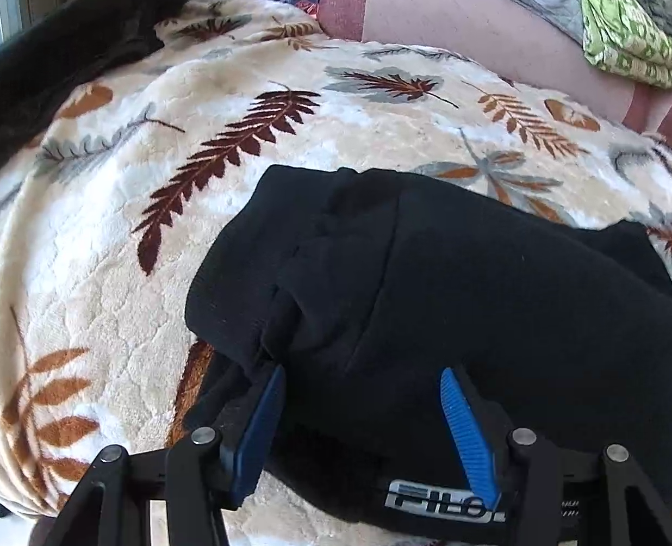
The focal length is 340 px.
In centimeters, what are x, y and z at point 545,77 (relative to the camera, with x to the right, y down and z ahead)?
(41.9, -41.0, 50.2)

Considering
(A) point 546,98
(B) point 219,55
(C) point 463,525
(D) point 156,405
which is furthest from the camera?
(A) point 546,98

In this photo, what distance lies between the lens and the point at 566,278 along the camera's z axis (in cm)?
12.3

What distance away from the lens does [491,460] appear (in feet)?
0.208

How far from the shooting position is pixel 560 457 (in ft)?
0.185

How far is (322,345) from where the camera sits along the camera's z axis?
0.116 metres

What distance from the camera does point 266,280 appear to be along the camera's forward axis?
5.24 inches

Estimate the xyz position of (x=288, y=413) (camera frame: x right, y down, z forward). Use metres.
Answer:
(-0.018, 0.052, 0.116)

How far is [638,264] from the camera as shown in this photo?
0.577 ft

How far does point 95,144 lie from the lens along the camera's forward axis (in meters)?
0.224

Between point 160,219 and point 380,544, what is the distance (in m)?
0.199

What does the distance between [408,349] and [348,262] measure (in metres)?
0.040

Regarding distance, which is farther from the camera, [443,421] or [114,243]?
[114,243]

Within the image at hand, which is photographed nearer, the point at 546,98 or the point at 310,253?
the point at 310,253

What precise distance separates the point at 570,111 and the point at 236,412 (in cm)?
63.6

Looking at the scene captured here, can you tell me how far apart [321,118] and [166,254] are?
182mm

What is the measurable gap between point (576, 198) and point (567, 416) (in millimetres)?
242

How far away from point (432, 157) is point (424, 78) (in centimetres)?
20.7

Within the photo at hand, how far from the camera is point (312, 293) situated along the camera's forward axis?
123 mm

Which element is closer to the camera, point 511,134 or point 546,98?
point 511,134

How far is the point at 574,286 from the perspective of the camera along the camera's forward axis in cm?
12.1

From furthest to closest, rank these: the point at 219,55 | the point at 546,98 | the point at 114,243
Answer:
the point at 546,98, the point at 219,55, the point at 114,243

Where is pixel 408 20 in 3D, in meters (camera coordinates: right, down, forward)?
(0.124, -0.475, 0.487)
